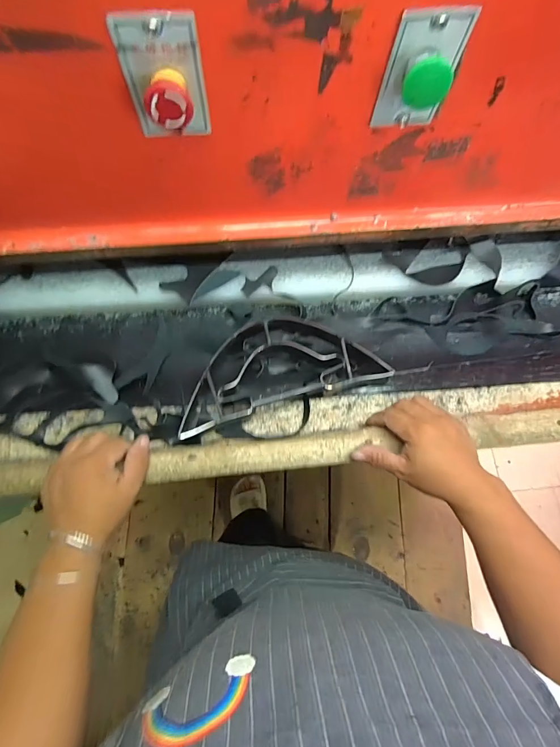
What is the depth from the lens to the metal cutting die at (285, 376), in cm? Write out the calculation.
Edges: (177, 435), (394, 369)
Real size parallel to the image plane ≈ 29.2 cm
Size in the image = sqrt((394 - 177)^2 + (435 - 369)^2) = 227 px
Focal length ≈ 370 px
Depth = focal length * real size / size in the image = 370 * 29.2 / 227 = 47.6 cm
